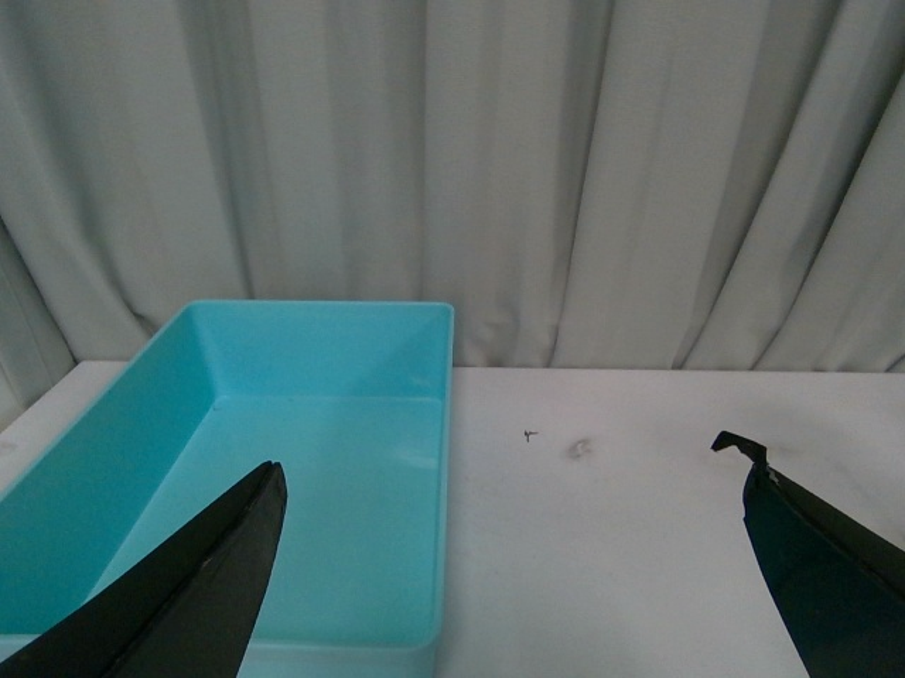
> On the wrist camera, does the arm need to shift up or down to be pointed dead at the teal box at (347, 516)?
down
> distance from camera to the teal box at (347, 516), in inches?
16.7in
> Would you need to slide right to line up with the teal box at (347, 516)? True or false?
false
